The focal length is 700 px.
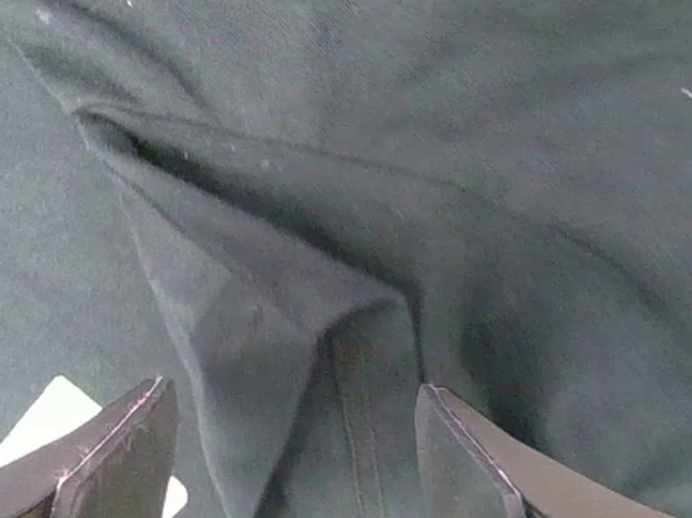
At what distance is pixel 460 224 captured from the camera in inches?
6.61

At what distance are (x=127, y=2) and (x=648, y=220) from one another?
13.0 cm

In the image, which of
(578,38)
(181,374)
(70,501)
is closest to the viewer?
(70,501)

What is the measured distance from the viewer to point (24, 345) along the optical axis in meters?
0.190

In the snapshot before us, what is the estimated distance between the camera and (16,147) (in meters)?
0.179

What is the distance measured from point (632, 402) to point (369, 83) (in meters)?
0.095

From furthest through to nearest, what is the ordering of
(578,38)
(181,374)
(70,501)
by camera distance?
(181,374) → (578,38) → (70,501)

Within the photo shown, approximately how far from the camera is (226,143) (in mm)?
171

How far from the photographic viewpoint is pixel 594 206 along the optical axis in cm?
16.0

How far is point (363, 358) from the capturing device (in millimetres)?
174

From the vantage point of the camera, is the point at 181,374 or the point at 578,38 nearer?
the point at 578,38

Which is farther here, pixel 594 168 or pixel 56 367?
pixel 56 367

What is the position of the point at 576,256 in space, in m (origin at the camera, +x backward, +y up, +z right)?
(-0.164, 0.000, 0.053)

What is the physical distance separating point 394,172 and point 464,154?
1.6 centimetres

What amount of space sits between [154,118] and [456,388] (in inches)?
3.92

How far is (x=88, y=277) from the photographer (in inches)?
7.23

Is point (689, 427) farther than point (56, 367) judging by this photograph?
No

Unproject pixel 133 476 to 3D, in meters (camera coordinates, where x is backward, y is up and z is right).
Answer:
(-0.110, -0.035, -0.035)

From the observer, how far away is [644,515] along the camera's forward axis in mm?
79

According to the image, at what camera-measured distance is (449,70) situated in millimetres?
162

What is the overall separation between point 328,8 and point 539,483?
0.116 meters

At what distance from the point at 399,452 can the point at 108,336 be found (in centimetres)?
8.4

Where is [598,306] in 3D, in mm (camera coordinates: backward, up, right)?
(-164, -11, 58)
